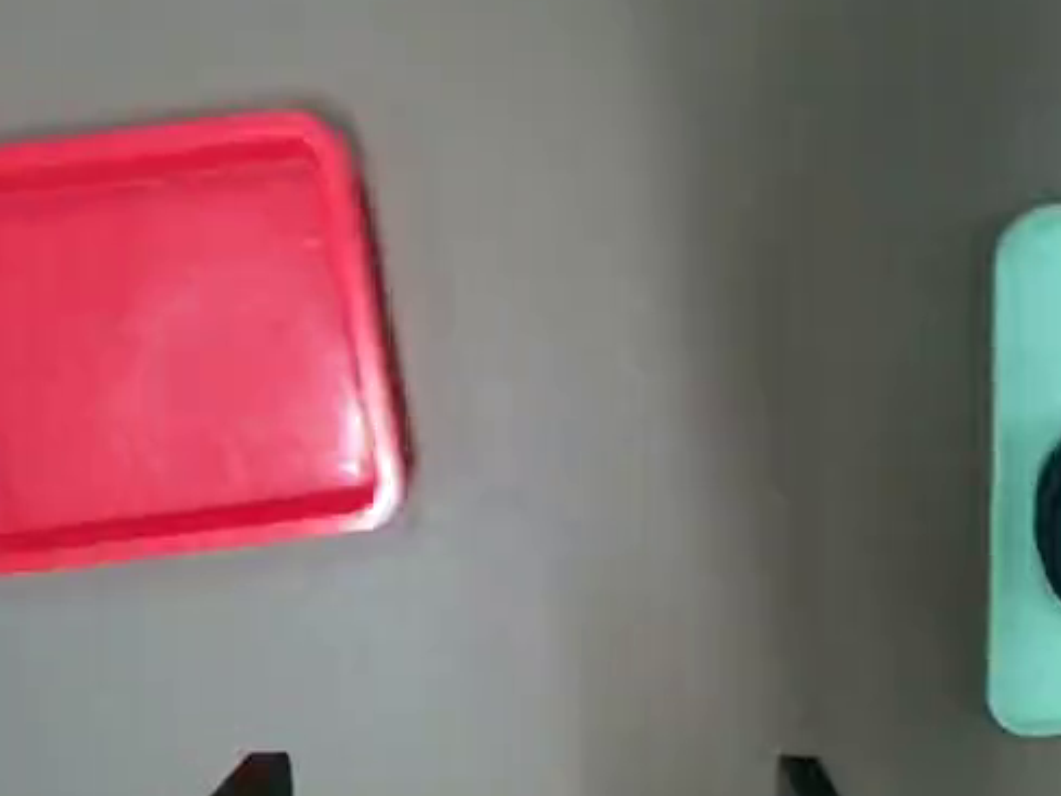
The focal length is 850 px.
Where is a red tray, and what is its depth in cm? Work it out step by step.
Location: (137, 335)
Opposite edges: (109, 131), (162, 553)
Span in the image = sqrt((162 - 109)^2 + (553 - 131)^2) = 425 px
Actual span: about 26.6 cm
Depth = focal length * actual span / span in the image = 850 * 26.6 / 425 = 53.2 cm
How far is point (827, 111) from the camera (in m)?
0.523
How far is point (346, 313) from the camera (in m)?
0.539
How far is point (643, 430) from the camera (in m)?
0.572
